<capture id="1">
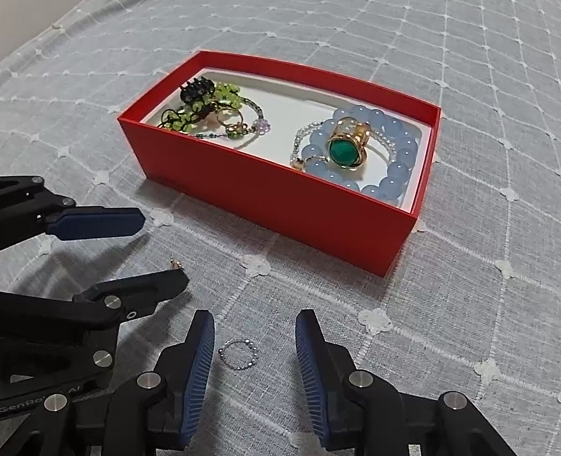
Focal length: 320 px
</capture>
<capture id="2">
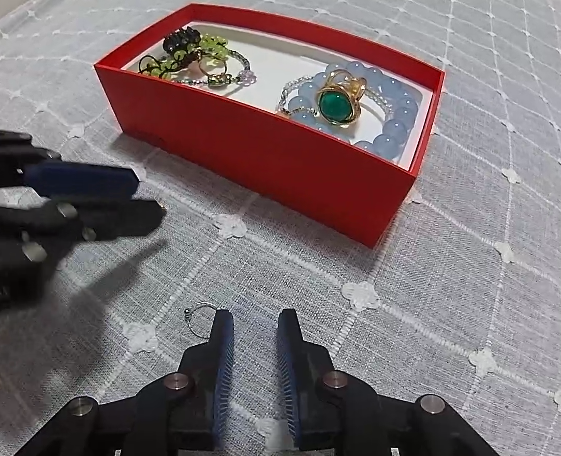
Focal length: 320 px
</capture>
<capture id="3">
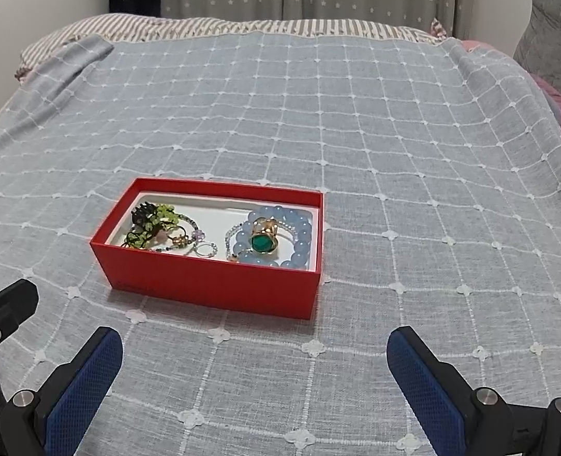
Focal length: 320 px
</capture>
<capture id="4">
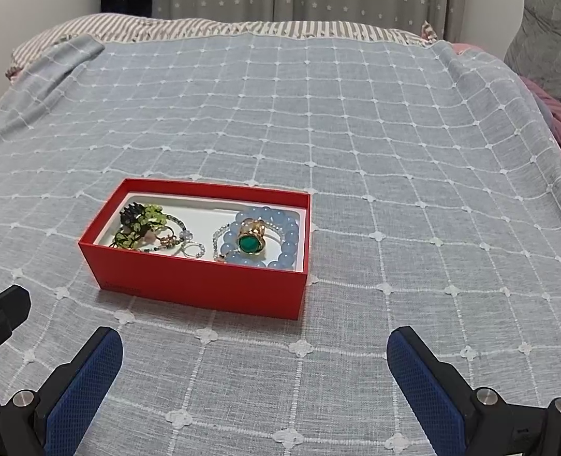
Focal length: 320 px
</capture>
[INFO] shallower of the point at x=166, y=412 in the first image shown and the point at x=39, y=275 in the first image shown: The point at x=166, y=412 in the first image shown.
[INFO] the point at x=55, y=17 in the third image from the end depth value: 36.5 cm.
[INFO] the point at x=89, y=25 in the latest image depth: 77.2 cm.
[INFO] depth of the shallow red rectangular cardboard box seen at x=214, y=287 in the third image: 23.0 cm.
